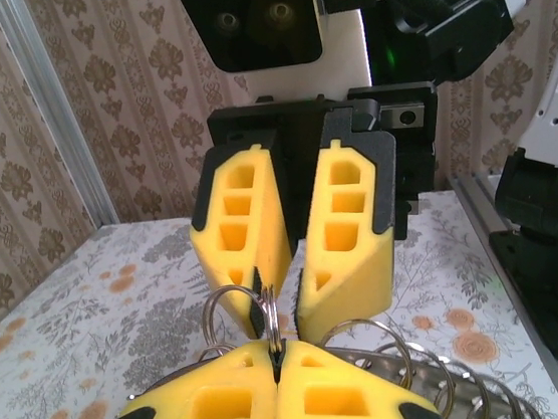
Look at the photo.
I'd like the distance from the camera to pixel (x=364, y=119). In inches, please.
5.6
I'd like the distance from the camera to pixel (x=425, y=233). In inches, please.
22.6
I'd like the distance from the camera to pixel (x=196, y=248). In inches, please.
5.1
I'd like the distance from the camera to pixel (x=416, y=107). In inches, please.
6.0
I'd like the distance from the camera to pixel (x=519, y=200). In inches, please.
15.1
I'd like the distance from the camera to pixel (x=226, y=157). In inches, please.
5.7
